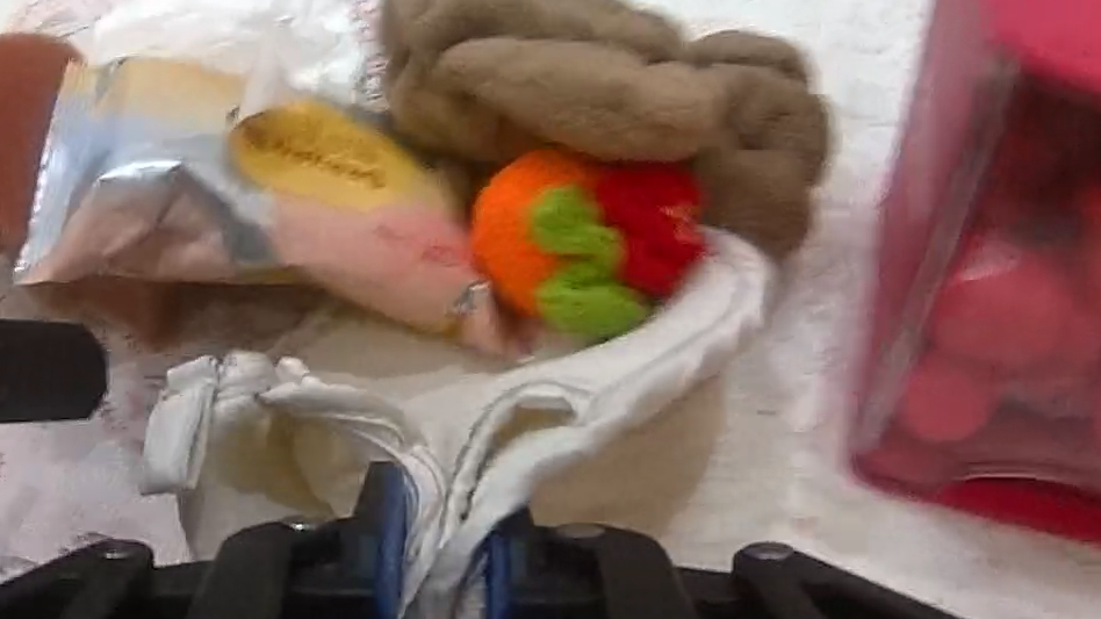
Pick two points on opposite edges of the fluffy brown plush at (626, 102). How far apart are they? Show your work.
Physical size ≈ 12.7 cm
Edge pixels: (377, 26), (829, 164)
Size in the image = √((829 − 377)² + (164 − 26)²) = 473 px
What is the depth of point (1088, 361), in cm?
14.0
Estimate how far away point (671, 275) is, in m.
0.190
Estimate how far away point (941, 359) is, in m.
0.158
